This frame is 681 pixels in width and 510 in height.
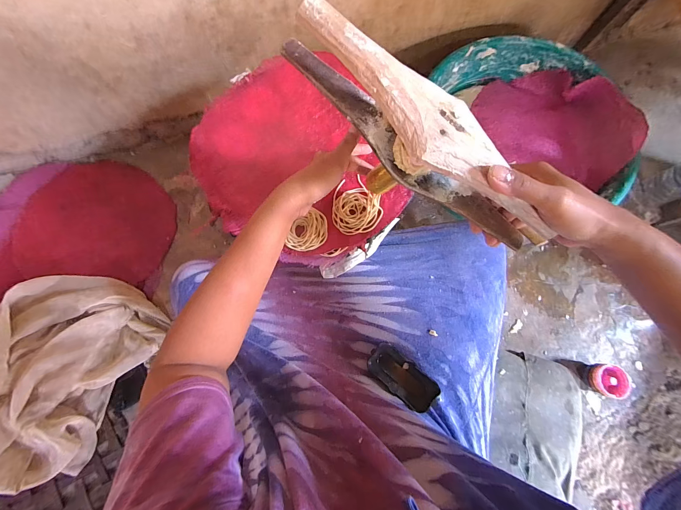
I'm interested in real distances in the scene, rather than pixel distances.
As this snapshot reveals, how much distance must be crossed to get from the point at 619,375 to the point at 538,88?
660 millimetres

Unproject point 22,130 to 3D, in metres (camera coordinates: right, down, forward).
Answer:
(-0.698, -0.274, 0.659)

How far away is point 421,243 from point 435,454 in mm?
313

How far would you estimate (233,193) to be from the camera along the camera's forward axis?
460 mm

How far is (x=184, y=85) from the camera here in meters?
0.645

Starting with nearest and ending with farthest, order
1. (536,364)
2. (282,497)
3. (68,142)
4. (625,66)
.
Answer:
(282,497) < (536,364) < (68,142) < (625,66)

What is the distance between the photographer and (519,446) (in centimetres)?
55.2

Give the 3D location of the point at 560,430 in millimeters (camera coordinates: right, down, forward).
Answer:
(419, 336, 572)

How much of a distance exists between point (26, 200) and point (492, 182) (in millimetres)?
1043

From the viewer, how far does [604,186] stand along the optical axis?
0.618 metres

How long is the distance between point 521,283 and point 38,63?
1065 millimetres

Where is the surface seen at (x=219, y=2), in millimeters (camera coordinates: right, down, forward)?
(-208, -433, 513)

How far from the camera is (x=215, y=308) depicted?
32.7 cm

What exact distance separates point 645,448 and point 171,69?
128.7cm

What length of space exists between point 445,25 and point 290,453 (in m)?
0.848

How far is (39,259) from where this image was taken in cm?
71.1

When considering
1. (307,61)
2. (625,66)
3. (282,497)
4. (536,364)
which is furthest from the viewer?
(625,66)

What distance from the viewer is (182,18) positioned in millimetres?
522

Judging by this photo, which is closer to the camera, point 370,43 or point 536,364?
point 370,43

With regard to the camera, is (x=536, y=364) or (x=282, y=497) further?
(x=536, y=364)

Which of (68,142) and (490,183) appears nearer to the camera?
(490,183)

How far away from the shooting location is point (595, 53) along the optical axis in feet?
2.685

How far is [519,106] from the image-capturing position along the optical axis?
693mm
